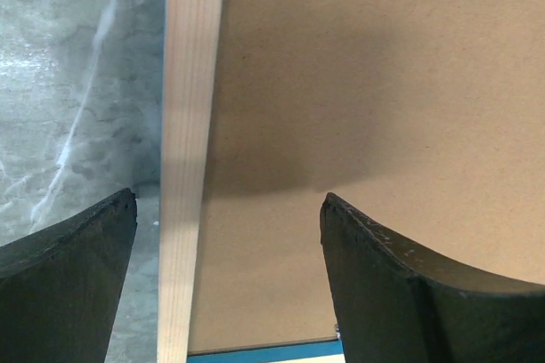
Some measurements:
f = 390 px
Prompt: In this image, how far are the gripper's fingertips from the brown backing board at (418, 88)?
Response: The Euclidean distance from the gripper fingertips to the brown backing board at (418, 88) is 3.3 in.

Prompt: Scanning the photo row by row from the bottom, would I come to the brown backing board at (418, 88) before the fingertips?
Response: No.

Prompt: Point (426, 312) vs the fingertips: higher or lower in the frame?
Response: In the frame, point (426, 312) appears lower than the fingertips.

